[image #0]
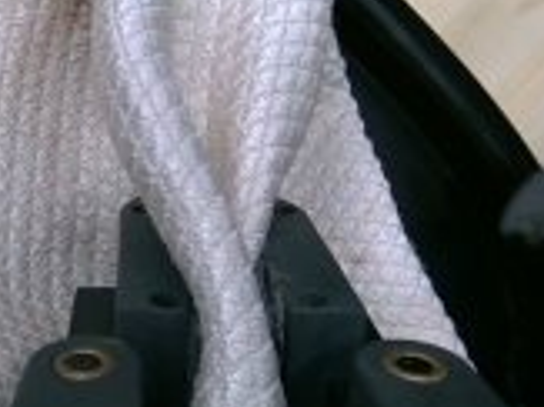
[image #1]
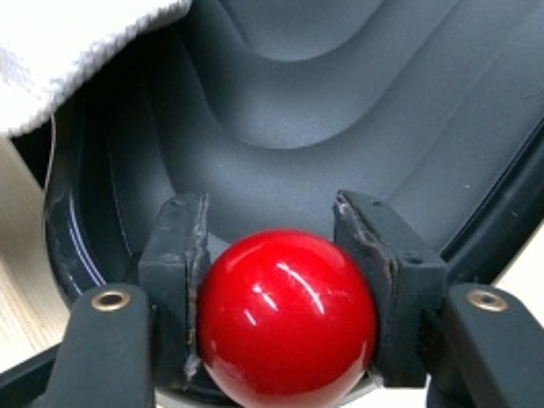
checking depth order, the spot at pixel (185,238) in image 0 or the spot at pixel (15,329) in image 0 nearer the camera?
spot at pixel (185,238) in image 0
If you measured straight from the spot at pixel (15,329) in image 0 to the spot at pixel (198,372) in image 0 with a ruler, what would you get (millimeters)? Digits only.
66
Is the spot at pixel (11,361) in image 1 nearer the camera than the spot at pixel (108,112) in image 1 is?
no
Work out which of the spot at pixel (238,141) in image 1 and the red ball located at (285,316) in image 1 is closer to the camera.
red ball located at (285,316) in image 1
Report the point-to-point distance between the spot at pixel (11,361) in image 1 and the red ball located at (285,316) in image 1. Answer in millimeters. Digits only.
184
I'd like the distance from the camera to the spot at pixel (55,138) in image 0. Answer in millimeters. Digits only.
133
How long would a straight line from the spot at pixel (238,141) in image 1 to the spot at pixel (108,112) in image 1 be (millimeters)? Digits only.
49
